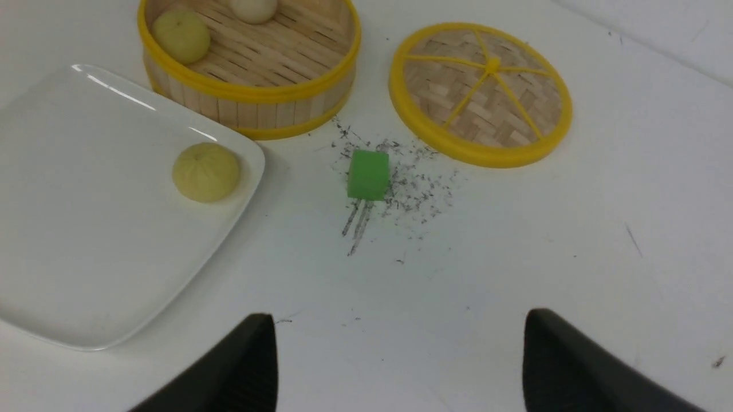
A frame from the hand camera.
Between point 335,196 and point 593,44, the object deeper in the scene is point 593,44.
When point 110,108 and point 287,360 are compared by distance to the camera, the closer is point 287,360.
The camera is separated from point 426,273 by 48 centimeters.
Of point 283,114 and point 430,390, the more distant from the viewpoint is point 283,114.
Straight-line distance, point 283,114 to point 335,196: 10 centimeters.
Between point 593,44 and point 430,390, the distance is 55 centimeters.
